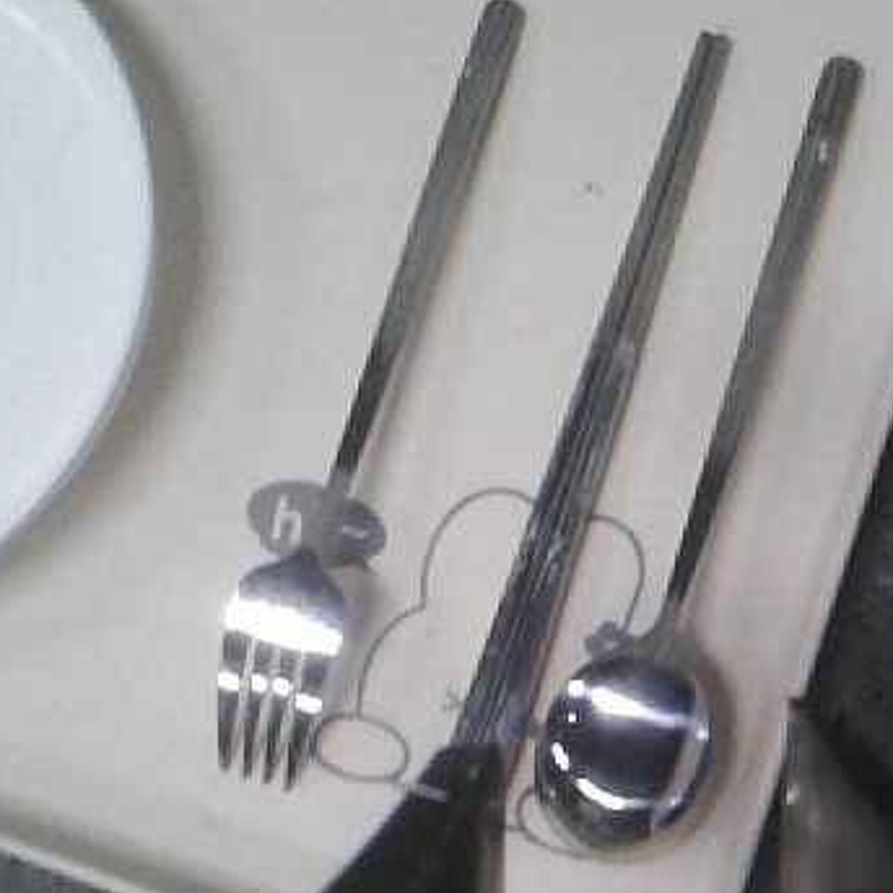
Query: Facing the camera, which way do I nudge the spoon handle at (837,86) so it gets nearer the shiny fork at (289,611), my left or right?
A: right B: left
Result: A
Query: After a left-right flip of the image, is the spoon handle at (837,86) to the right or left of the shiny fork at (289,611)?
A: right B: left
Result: B
